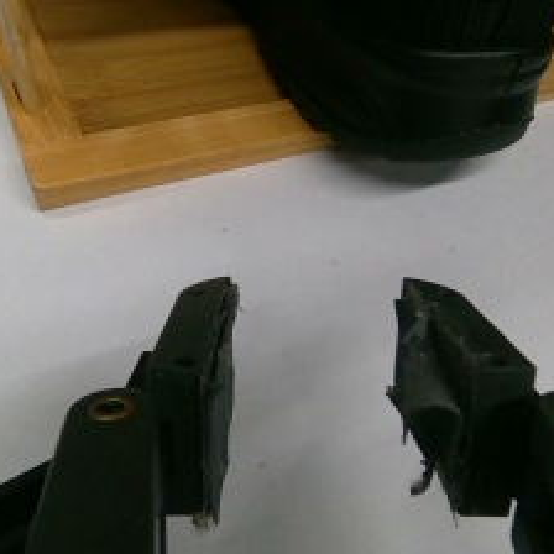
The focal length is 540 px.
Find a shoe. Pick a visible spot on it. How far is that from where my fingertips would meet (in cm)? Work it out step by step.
Where the fingertips would meet: pixel (317, 332), depth ≈ 11.4 cm
Shoe: pixel (409, 75), depth ≈ 16.5 cm
Forward = object depth - fingertip depth = 16.5 - 11.4 = 5.1 cm
Right of the fingertips ≈ 3.3 cm
Down from the fingertips ≈ -7.6 cm
Total distance = √(forward² + right² + down²) = √(5.1² + 3.3² + (-7.6)²) = 9.7 cm
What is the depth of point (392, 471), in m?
0.143
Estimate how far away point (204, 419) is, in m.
0.074
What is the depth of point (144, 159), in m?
0.178
